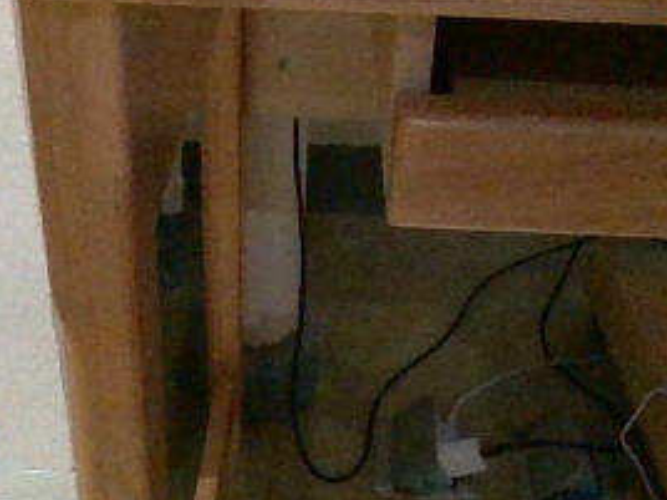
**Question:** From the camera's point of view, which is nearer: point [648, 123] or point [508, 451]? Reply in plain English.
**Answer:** point [648, 123]

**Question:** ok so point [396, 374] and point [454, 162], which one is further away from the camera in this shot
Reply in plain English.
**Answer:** My answer is point [396, 374].

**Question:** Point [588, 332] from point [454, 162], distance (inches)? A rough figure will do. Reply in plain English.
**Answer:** Best guess: 42 inches.

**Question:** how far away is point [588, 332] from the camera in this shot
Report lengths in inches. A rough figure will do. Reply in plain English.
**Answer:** 54 inches or so.

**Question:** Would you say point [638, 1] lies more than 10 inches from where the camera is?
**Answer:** yes

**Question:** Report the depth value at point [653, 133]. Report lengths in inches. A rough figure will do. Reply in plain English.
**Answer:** It's 14 inches away.

